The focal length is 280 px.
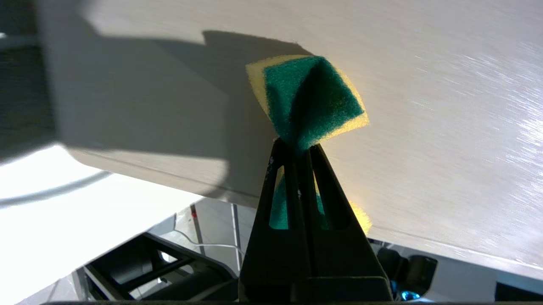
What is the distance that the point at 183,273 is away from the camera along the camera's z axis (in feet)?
1.697

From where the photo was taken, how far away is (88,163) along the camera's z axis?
0.570ft

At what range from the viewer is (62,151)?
0.165 meters

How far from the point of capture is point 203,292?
1.397 feet

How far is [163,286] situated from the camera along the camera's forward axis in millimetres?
509
